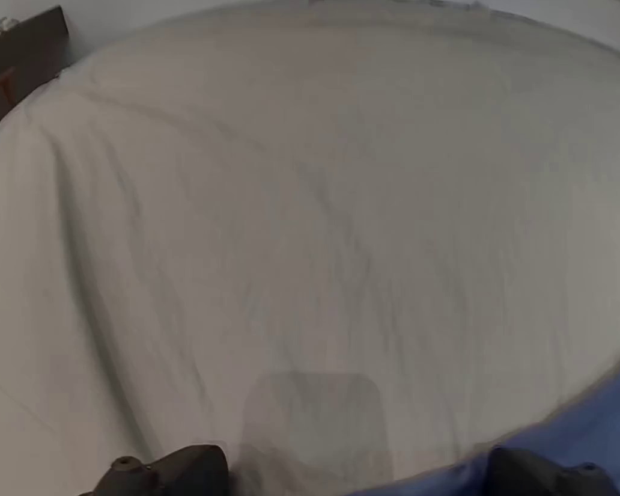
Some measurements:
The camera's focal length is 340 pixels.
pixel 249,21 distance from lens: 576 millimeters
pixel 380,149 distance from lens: 190 millimeters
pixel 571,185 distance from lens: 159 millimeters
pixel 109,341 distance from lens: 120 millimeters
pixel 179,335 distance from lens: 119 millimeters
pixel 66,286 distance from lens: 145 millimeters
